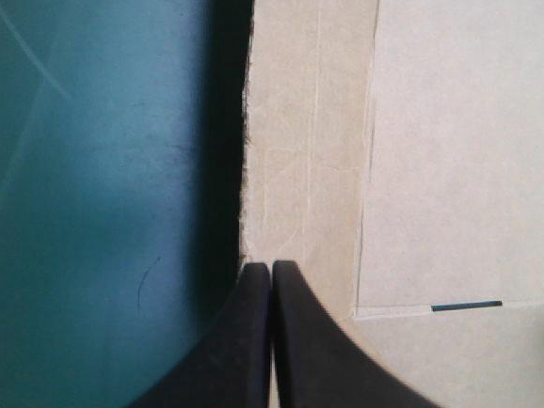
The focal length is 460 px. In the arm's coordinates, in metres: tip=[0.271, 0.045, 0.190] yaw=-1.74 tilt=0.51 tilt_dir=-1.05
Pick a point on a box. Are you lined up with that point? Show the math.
Box: pixel (440, 160)
Where the gripper would land: (178, 232)
Gap right in the image ≈ 0.159 m
Gap up in the image ≈ 0.029 m
Image right, in the arm's axes = (cos(yaw), sin(yaw)) = (cos(-1.74), sin(-1.74)) = (-0.168, -0.986)
Image up, in the arm's axes = (-sin(yaw), cos(yaw)) = (0.986, -0.168)
Move = gap right × image right + gap up × image up = 0.159 × (-0.168, -0.986) + 0.029 × (0.986, -0.168) = (0.002, -0.162) m
Target = tip + move = (0.271, 0.045) + (0.002, -0.162) = (0.273, -0.117) m
Distance to move = √(0.002² + (-0.162)²) = 0.162 m
Lined up (within 0.02 m)? 0.162 ≥ 0.02, so no
